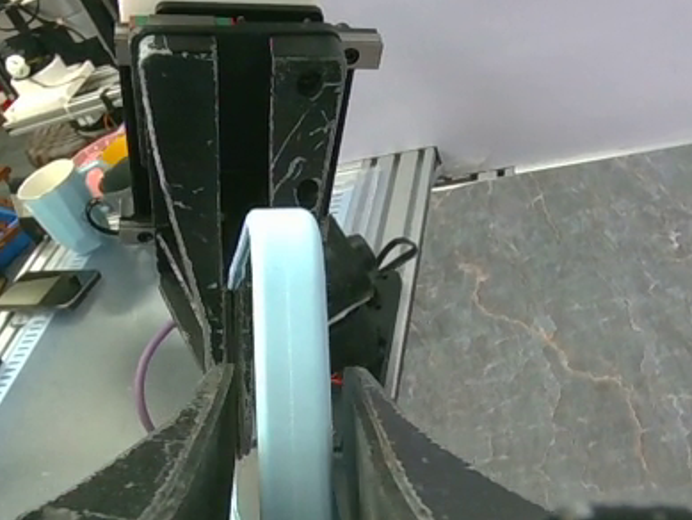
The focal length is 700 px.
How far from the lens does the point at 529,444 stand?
20.12 inches

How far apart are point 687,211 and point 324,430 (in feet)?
1.98

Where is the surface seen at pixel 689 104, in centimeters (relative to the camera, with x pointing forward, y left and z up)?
(74.4, -35.2, 16.0)

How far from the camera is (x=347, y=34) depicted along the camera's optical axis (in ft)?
0.70

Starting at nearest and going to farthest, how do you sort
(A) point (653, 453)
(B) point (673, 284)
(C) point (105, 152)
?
(A) point (653, 453)
(B) point (673, 284)
(C) point (105, 152)

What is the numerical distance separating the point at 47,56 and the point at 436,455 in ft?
4.80

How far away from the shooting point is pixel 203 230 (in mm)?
208

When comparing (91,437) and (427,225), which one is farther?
(427,225)

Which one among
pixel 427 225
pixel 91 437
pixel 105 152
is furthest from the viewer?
pixel 105 152

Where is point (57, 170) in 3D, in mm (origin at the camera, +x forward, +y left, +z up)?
(886, 376, 117)

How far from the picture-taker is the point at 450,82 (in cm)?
77.9

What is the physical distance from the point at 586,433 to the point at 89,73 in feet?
3.84

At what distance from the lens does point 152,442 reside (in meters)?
0.10

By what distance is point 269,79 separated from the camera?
0.20 meters

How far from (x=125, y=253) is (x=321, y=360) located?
0.84m

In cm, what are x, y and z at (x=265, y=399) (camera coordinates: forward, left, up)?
(11.0, 1.3, -2.2)

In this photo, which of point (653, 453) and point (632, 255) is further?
point (632, 255)

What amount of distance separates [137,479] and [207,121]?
13.2cm

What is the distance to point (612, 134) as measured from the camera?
784 millimetres

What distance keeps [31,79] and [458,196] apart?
3.375 ft

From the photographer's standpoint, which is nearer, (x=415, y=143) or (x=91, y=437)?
(x=91, y=437)

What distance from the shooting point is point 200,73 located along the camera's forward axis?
0.19m

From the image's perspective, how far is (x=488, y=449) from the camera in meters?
0.52
